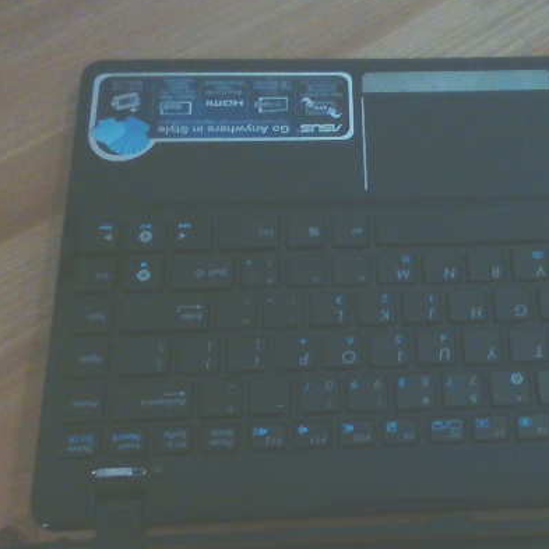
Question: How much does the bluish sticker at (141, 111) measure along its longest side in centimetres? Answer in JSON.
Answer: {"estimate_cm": 11.1}

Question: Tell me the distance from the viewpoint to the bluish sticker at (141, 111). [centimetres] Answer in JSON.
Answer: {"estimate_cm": 36.2}

